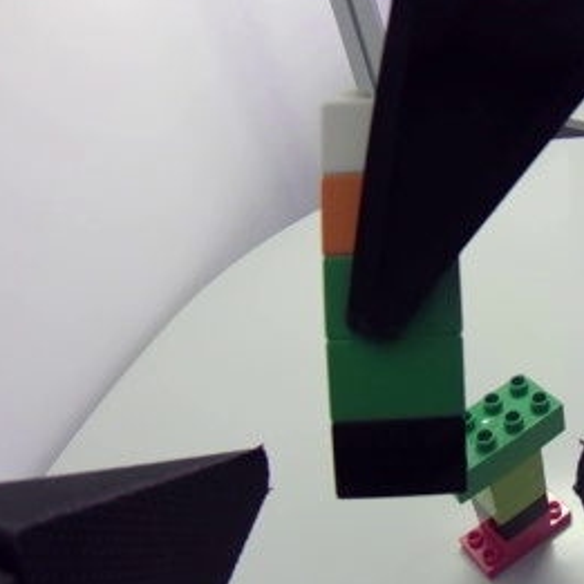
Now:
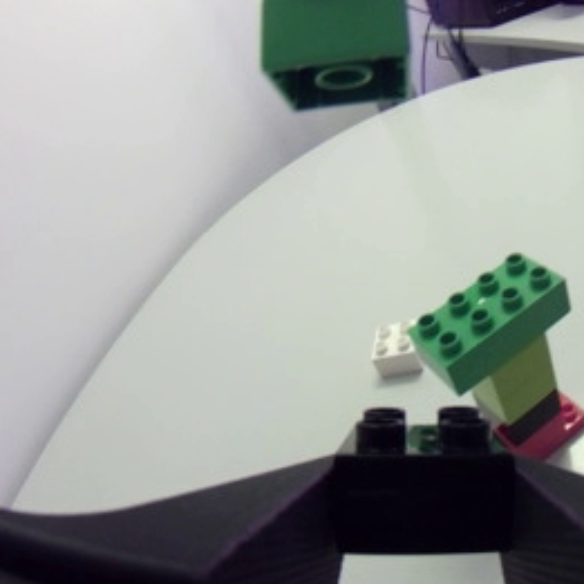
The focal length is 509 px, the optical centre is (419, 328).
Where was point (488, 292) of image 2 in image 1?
[492, 412]
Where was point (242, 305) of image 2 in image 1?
[244, 370]
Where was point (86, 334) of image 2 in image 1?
[85, 378]
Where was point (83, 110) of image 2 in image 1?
[97, 153]
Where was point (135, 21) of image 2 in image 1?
[153, 65]
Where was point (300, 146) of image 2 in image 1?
[304, 204]
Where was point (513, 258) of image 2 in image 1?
[516, 380]
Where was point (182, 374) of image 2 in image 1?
[182, 434]
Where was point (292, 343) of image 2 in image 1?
[293, 416]
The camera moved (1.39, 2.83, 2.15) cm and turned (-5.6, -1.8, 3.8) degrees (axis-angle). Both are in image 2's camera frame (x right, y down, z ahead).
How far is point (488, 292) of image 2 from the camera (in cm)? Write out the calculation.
Match in image 1: (492, 412)
Lens distortion: small
With the camera's turn undone = (492, 412) rotated by (5.6, 1.8, -3.8) degrees = (511, 356)
Shift in y = 356 − 292 = 64 px
Pixels from centre = 356 − 328 = 28 px
Depth = (focal length × move down − pixels from centre × move ahead) ÷ shift = (509 × 2.83 − 28 × 2.15) ÷ 64 = (1440.47 − 60.2) ÷ 64 = 1380.27 ÷ 64 = 21.6 cm
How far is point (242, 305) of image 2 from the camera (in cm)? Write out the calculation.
Match in image 1: (244, 370)
Lens distortion: too large to triangulate
Estimated depth ≈ 49.2 cm
